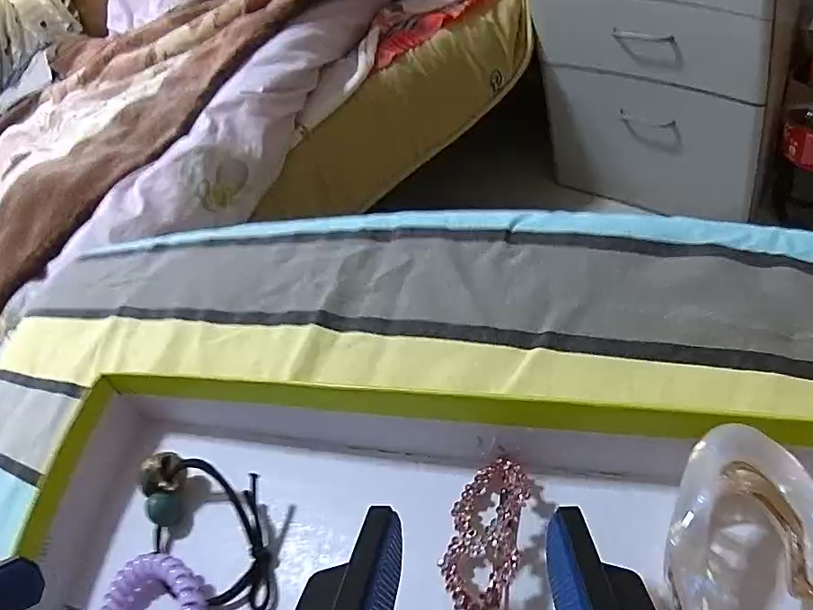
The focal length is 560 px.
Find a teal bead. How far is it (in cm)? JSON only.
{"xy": [163, 508], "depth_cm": 17.2}
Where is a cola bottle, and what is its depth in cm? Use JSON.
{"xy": [806, 151], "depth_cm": 71.6}
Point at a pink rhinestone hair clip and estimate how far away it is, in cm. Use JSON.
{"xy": [487, 555], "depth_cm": 14.3}
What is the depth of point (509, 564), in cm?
14.2
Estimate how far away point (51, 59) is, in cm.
147.3
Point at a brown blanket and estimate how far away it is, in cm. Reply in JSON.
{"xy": [114, 142], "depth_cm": 60.7}
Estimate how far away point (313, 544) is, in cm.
16.4
